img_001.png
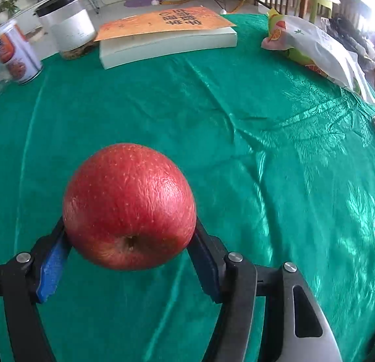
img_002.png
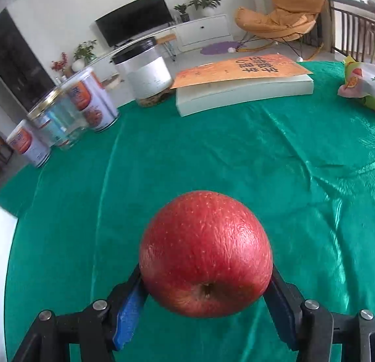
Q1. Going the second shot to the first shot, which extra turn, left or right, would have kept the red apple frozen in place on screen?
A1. Left

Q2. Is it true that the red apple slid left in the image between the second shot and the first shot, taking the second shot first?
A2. Yes

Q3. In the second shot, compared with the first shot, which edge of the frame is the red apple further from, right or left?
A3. Left

